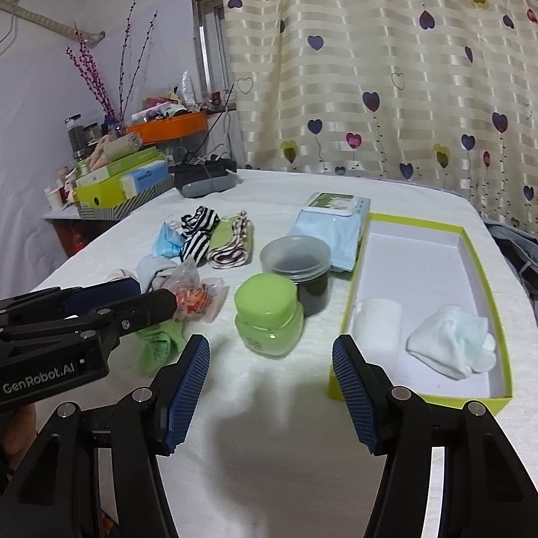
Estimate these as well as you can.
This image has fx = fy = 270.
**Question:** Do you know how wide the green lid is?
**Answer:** 50 mm

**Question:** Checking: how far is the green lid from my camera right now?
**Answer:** 213 mm

